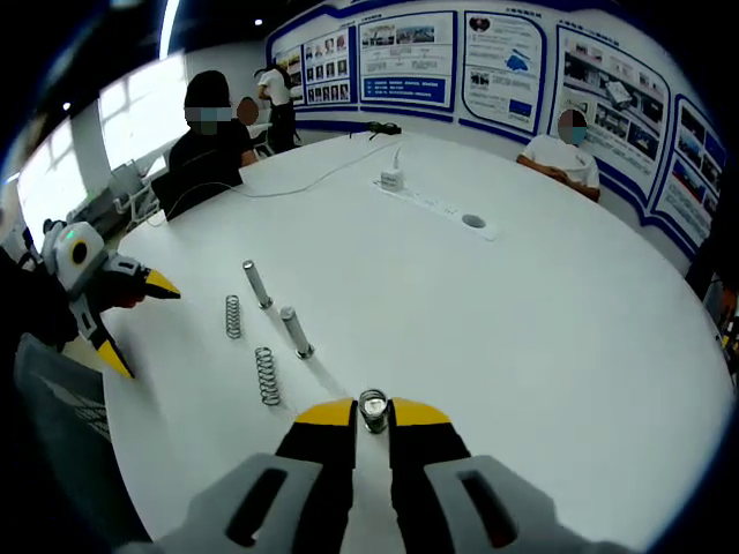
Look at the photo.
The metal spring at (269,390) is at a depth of 0.18m.
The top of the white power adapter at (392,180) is 0.04m above the work surface.
